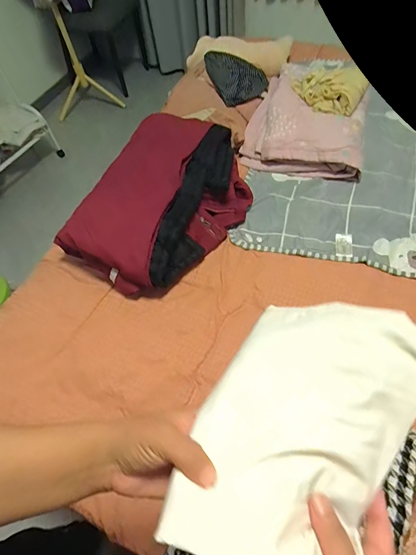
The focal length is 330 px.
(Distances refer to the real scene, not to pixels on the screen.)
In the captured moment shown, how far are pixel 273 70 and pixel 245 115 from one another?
45.2 centimetres

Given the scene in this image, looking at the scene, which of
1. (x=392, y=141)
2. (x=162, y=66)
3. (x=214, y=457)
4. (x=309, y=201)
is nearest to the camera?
(x=214, y=457)

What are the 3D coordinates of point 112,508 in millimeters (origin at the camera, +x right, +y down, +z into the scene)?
(-174, 423, 609)

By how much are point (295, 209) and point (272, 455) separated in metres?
0.794

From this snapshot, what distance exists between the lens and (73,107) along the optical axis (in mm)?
2323

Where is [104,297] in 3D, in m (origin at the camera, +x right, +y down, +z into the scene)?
(-0.268, 0.051, 0.863)

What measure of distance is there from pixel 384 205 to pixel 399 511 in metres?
0.781

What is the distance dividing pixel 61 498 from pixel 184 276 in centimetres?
61.0

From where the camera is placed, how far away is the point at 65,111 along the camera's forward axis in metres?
2.237

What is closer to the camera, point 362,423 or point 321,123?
point 362,423

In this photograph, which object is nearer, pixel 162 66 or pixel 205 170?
pixel 205 170

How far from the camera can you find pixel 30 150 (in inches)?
72.88

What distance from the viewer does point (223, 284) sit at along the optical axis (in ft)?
2.764

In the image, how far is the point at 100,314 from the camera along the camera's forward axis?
836 mm

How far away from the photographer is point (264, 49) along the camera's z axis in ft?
4.411

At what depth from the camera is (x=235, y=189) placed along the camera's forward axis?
3.034ft

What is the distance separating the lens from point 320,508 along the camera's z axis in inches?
9.78

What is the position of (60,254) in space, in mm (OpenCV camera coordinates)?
(-416, -64, 938)

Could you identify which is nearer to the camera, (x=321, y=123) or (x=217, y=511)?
(x=217, y=511)

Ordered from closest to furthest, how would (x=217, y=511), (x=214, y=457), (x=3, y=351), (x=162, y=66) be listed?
1. (x=217, y=511)
2. (x=214, y=457)
3. (x=3, y=351)
4. (x=162, y=66)

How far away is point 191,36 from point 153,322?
2.133 metres

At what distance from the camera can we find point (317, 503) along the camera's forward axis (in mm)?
251

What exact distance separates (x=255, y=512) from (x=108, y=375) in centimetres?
55.9
